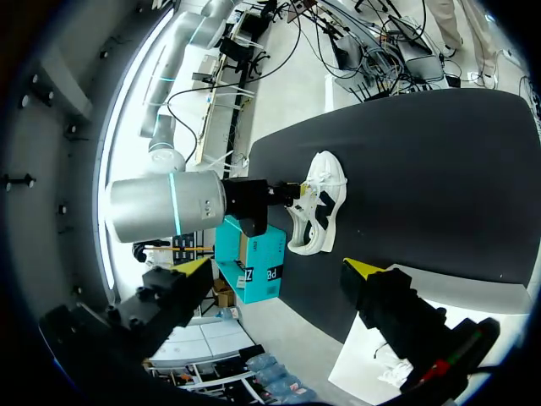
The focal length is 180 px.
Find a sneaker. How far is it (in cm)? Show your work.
Location: (314, 211)
Edge pixels: (303, 255), (329, 152)
Span in the image = sqrt((329 - 303)**2 + (255 - 152)**2) = 106 px
Physical span ~ 27.9 cm
Distance = focal length * physical span / span in the image = 180 * 27.9 / 106 = 47.4 cm
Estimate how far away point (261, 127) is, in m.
2.524
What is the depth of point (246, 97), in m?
3.201
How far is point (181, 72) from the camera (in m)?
2.606
